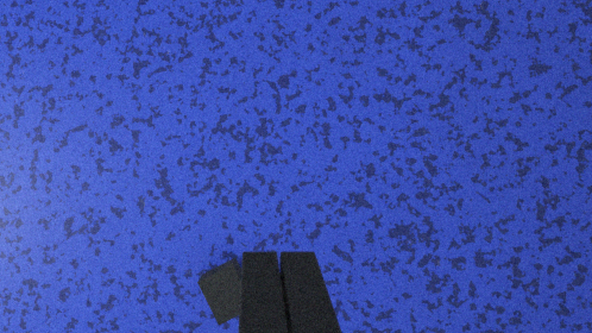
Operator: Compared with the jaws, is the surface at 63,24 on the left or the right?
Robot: Left.
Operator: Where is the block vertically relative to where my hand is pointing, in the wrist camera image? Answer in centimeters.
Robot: 19.9 cm down.
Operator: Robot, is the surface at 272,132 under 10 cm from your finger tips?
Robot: No.
